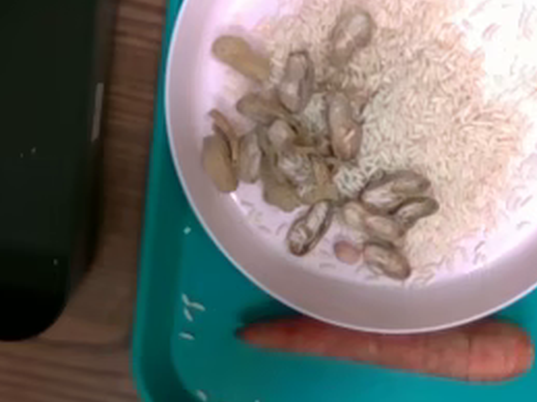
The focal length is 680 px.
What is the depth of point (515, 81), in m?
0.280
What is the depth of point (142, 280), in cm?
28.6
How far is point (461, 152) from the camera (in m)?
0.280
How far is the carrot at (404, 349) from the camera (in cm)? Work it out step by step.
Actual size ~ 11.6 cm
Endpoints: (266, 348), (531, 351)
Size in pixels = sqrt((531 - 266)**2 + (351 - 348)**2) = 265 px
Depth = focal length * actual size / size in pixels = 680 * 11.6 / 265 = 29.8 cm
